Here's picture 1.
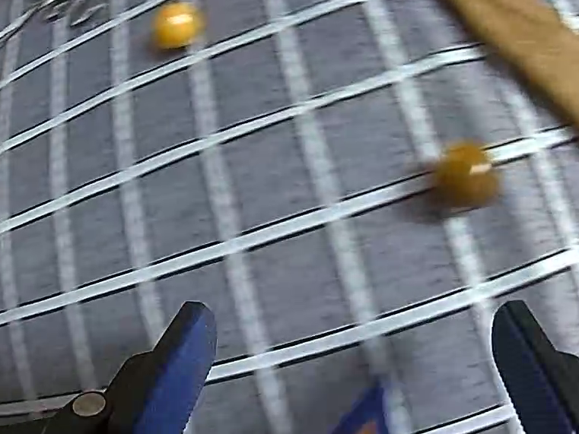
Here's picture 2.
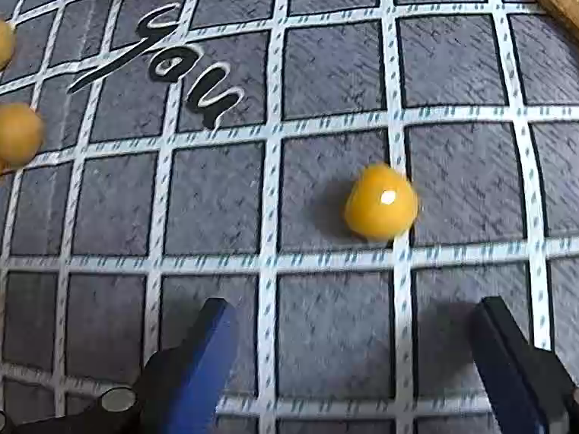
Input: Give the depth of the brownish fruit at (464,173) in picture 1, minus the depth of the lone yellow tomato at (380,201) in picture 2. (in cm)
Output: 2.2 cm
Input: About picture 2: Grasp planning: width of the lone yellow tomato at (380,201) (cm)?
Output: about 2.0 cm
